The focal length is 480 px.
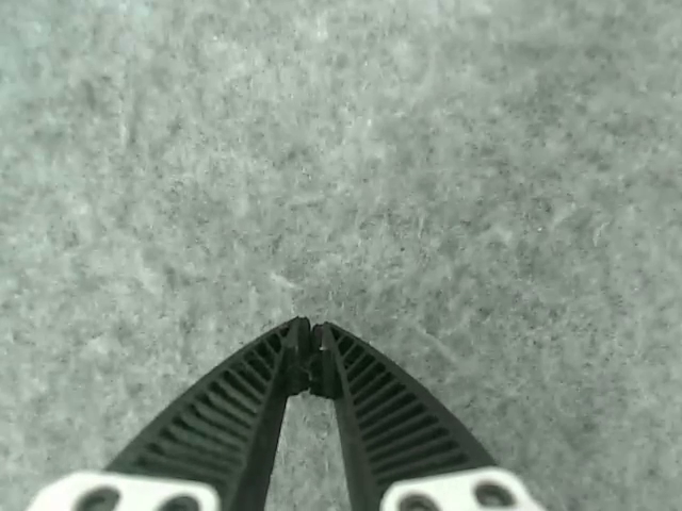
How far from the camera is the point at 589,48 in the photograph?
0.470 feet

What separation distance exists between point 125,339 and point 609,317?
135 mm

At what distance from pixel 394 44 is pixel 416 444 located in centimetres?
11.2

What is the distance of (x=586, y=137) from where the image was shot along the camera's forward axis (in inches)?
5.53

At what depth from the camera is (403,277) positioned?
136 mm

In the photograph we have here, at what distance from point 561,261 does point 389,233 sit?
0.05 meters

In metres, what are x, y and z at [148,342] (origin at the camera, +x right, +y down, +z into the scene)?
(-0.056, 0.024, 0.133)

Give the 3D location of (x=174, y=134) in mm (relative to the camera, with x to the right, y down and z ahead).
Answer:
(-51, -35, 139)

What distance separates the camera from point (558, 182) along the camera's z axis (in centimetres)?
13.9

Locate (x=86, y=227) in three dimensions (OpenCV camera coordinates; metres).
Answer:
(-0.075, -0.008, 0.137)

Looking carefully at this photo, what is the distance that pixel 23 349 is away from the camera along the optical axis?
0.13 meters

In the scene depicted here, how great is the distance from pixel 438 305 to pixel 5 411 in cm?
12.3

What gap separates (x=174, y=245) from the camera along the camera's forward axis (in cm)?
13.6

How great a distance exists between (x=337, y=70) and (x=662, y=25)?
0.10 m

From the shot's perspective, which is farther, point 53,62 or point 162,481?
point 53,62

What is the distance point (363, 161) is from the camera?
0.14 m

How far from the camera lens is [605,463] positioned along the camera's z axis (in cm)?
13.2

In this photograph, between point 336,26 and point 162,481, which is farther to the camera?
point 336,26

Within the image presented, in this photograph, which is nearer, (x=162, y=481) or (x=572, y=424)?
(x=162, y=481)

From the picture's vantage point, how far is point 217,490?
0.07 m

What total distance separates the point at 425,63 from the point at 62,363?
13.4 cm
